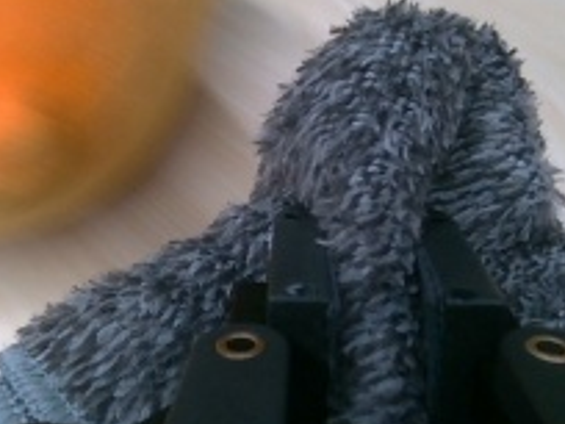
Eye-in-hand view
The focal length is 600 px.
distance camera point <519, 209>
0.110 metres.
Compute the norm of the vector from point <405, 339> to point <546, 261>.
0.040 metres.
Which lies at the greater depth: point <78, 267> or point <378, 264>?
Point <78, 267>.
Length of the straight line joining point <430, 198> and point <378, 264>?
0.023 metres.
